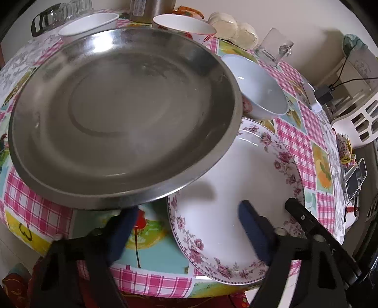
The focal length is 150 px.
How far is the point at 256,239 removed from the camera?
0.253ft

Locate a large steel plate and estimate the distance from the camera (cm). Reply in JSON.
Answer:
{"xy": [120, 112], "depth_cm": 12.5}

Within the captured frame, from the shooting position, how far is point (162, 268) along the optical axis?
103 millimetres

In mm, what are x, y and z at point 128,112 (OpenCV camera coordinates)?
(-56, -40, 127)

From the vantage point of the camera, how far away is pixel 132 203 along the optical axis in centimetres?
6.9

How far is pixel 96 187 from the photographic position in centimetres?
8.2

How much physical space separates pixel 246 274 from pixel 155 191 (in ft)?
0.41

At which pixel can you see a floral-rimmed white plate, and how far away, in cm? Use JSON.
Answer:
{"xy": [236, 189], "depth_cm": 15.2}

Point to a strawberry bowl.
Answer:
(186,26)

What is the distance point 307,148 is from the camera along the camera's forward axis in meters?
0.24

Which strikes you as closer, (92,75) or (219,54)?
(92,75)

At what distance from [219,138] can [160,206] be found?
0.08m

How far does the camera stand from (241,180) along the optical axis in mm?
158

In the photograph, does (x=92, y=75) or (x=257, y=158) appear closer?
(x=92, y=75)

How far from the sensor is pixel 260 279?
9.3 cm

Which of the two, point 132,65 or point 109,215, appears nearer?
point 109,215

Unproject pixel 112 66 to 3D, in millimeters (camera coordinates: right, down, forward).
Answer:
(-91, -107, 141)

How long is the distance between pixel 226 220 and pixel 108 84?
0.19 m

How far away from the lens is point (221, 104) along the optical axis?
132 mm

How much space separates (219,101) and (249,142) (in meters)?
0.07
